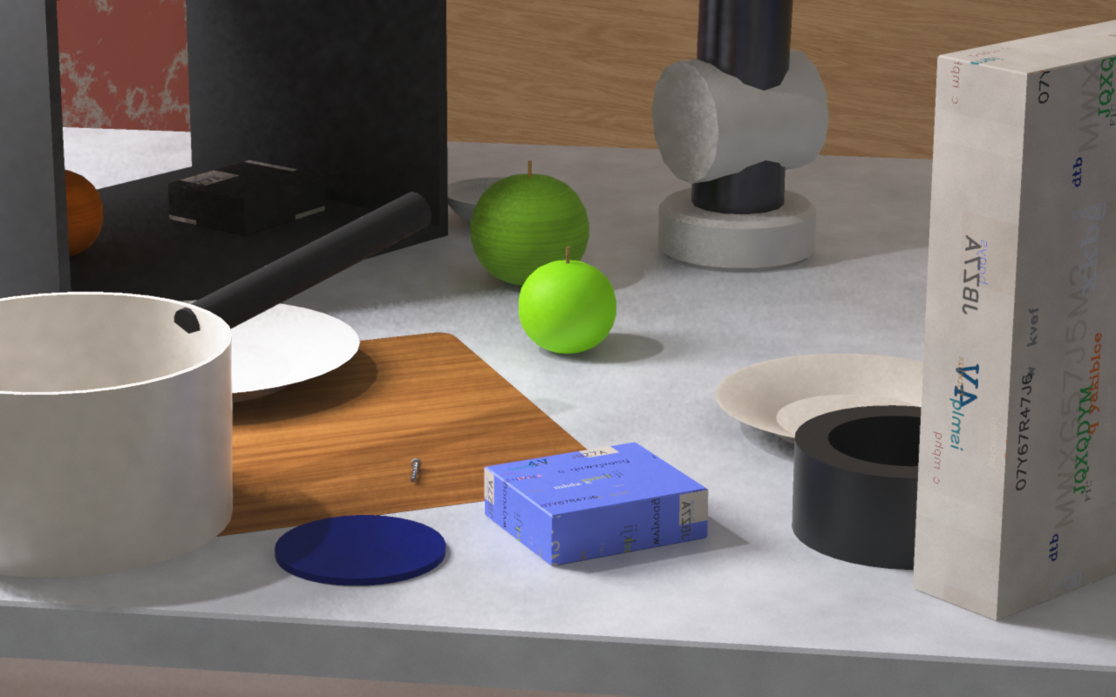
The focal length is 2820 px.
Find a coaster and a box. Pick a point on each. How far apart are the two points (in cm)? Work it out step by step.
Coaster: pixel (360, 550), depth: about 139.7 cm
Box: pixel (595, 503), depth: about 139.5 cm
Gap in the image plane: about 11.9 cm
Depth gap = 139.7 - 139.5 = 0.2 cm
Total distance = sqrt(gap in the image plane^2 + depth gap^2) = sqrt(11.9^2 + 0.2^2) = 11.9 cm
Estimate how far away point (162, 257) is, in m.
1.880
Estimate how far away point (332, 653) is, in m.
1.327
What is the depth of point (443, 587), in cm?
136.2
